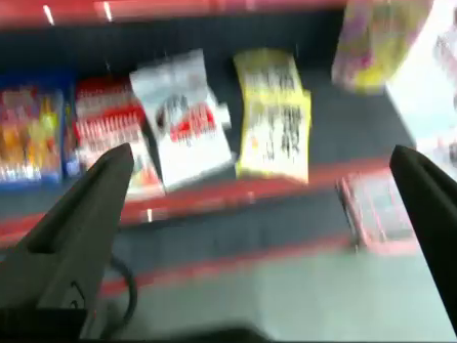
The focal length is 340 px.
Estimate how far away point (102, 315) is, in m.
0.957
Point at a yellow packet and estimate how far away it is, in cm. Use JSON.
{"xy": [278, 112], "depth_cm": 67.1}
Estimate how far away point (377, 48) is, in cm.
68.7
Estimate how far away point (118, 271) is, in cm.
91.0
